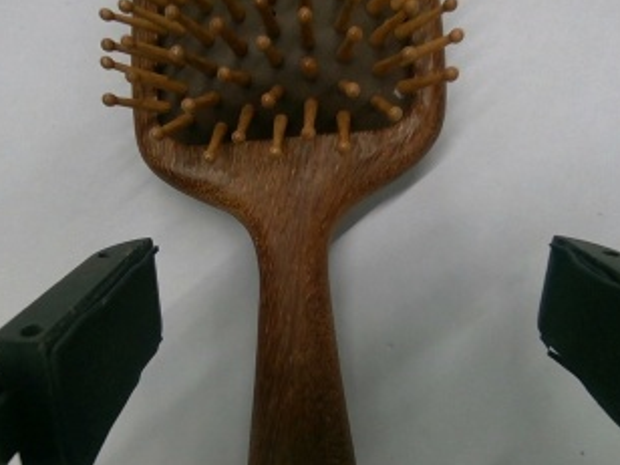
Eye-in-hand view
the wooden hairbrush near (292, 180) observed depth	0.111 m
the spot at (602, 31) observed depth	0.124 m
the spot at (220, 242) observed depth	0.127 m
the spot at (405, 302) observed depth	0.121 m
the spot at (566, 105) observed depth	0.122 m
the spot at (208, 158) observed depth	0.099 m
